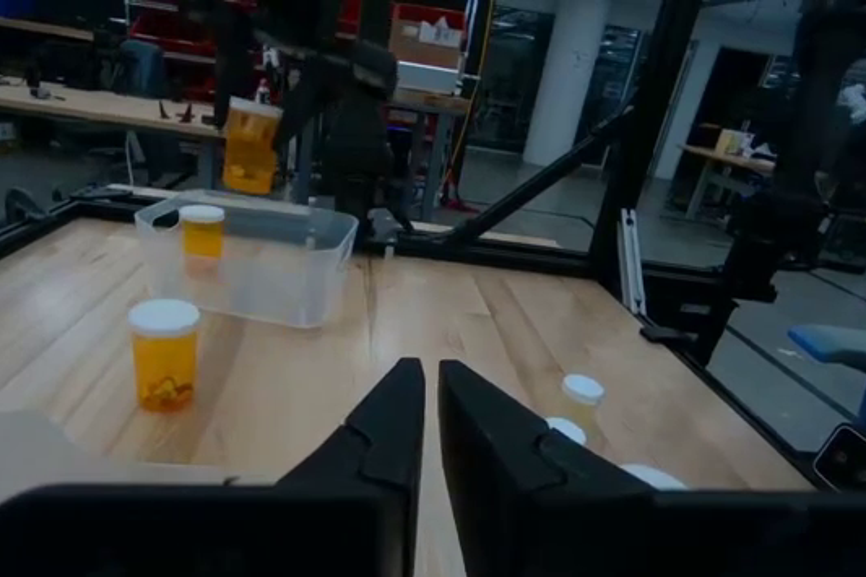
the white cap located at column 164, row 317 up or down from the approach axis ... down
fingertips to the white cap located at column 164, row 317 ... 0.292 meters
